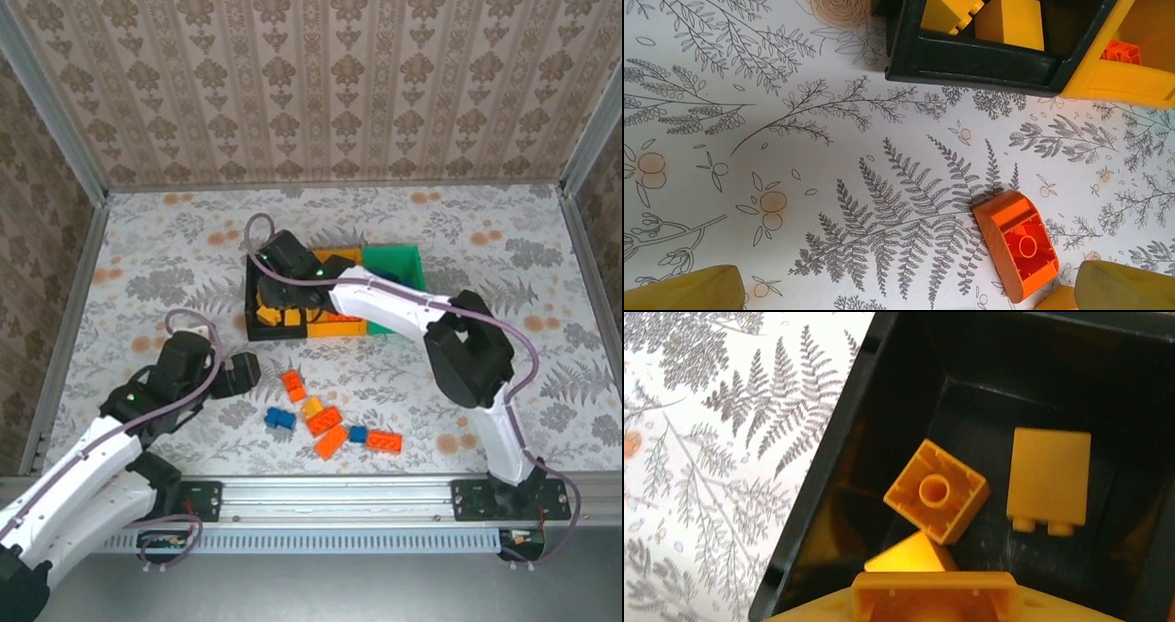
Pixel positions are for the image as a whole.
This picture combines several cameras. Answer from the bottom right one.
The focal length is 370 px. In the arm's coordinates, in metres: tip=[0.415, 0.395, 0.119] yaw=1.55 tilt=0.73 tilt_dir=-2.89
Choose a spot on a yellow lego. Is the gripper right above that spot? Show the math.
Yellow lego: at (935, 616)
Going straight down, the gripper lands at: (932, 603)
Error right in the picture ~ 0.007 m
Error up in the picture ~ 0.000 m
Picture right, in the arm's axes = (cos(yaw), sin(yaw)) = (cos(1.55), sin(1.55)) = (0.021, 1.000)
Picture up, in the arm's axes = (-sin(yaw), cos(yaw)) = (-1.000, 0.021)
Move = error right * picture right + error up * picture up = 0.007 * (0.021, 1.000) + 0.000 * (-1.000, 0.021) = (0.000, 0.007) m
New position = tip + move = (0.415, 0.395) + (0.000, 0.007) = (0.415, 0.402) m
Length of the move = sqrt(0.000**2 + 0.007**2) = 0.007 m
Lined up (within 0.02 m)? 0.007 < 0.02, so yes
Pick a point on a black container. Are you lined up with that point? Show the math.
Black container: at (841, 426)
Going straight down, the gripper lands at: (932, 603)
Error right in the picture ~ -0.035 m
Error up in the picture ~ 0.057 m
Picture right, in the arm's axes = (cos(yaw), sin(yaw)) = (cos(1.55), sin(1.55)) = (0.021, 1.000)
Picture up, in the arm's axes = (-sin(yaw), cos(yaw)) = (-1.000, 0.021)
Move = error right * picture right + error up * picture up = -0.035 * (0.021, 1.000) + 0.057 * (-1.000, 0.021) = (-0.058, -0.034) m
New position = tip + move = (0.415, 0.395) + (-0.058, -0.034) = (0.357, 0.361) m
Length of the move = sqrt((-0.058)**2 + (-0.034)**2) = 0.067 m
Lined up (within 0.02 m)? 0.067 >= 0.02, so no
